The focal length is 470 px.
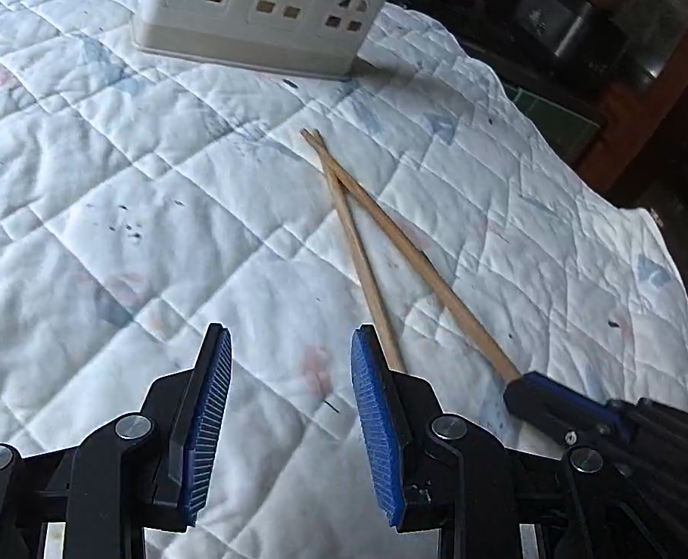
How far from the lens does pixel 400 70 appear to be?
466 millimetres

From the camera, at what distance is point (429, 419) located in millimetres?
90

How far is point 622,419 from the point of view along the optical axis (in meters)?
0.181

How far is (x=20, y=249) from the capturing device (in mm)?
157

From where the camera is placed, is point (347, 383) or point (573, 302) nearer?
point (347, 383)

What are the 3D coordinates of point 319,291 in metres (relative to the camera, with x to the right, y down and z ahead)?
(-0.011, 0.006, 0.218)

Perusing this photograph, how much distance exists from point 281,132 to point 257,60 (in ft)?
0.282

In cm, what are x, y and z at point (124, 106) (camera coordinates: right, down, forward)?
(-12.7, -10.0, 23.7)

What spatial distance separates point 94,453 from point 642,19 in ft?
5.222

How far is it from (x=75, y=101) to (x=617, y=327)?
0.413 m

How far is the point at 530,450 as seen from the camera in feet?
0.692

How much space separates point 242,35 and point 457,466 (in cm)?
32.4

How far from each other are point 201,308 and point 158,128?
12.0 centimetres

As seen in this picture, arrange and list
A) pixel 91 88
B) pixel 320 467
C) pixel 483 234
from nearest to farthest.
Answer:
pixel 320 467
pixel 91 88
pixel 483 234

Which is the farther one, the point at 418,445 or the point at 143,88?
the point at 143,88

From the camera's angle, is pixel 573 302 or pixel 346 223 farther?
pixel 573 302

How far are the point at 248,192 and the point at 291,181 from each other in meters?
0.029

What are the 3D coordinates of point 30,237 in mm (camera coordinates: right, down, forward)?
(-130, -14, 162)

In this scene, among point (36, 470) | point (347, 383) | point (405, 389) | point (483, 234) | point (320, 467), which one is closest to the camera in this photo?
point (36, 470)

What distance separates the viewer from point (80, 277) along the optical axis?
16.5 cm

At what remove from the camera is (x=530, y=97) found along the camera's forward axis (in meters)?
0.974

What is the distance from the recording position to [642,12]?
3.415 ft

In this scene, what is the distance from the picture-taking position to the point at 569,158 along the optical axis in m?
1.211
